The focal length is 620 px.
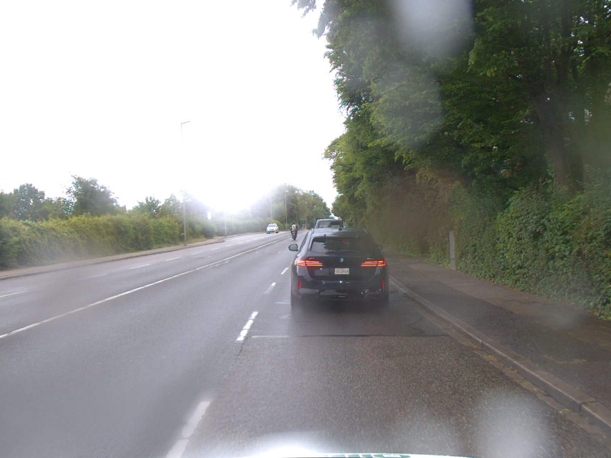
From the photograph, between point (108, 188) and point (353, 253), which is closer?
point (353, 253)

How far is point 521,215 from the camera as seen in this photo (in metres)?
12.5

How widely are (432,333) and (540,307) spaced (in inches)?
97.8

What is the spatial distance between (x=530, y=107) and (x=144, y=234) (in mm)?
37259

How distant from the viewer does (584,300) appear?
391 inches

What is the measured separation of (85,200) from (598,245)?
4318cm

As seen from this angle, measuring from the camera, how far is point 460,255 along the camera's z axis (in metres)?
18.1

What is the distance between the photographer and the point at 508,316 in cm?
958

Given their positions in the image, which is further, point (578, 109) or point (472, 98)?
point (472, 98)

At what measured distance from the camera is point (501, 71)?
11.1 m

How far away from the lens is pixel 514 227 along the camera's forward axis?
12639mm

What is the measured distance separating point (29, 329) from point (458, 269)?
41.4ft

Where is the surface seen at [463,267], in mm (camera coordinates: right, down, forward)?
(4625, 1066, 17858)

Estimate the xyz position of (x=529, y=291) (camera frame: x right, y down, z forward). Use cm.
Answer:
(451, 121, 1227)

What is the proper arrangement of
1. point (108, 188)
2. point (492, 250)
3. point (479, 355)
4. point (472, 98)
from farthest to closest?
point (108, 188), point (492, 250), point (472, 98), point (479, 355)

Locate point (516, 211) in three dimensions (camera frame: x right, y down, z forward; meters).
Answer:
(4.39, -0.34, 12.65)

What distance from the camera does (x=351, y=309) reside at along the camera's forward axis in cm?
1076

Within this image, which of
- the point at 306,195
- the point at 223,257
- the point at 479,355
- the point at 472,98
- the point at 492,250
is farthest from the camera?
the point at 223,257

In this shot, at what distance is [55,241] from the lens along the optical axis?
30.6m

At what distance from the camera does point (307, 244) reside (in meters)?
10.8

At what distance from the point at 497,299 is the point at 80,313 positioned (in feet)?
25.1

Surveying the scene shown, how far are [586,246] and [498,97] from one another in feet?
18.2
